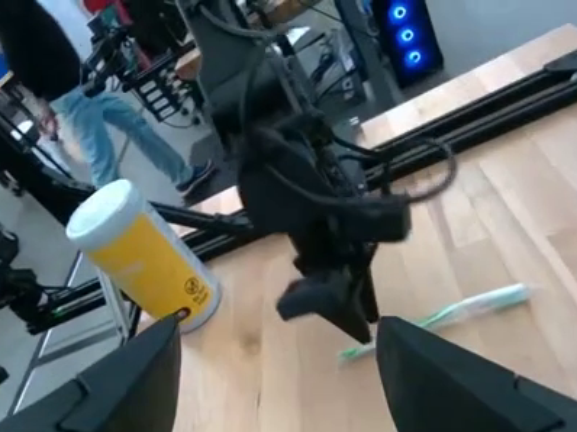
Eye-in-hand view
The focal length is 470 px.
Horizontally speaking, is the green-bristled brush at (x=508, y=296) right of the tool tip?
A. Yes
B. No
A
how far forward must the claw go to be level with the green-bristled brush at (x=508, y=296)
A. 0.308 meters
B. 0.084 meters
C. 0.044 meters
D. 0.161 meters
A
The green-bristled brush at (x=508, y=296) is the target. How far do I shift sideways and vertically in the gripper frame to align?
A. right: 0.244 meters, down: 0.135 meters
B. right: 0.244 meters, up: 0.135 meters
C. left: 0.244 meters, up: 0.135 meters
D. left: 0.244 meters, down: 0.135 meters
A
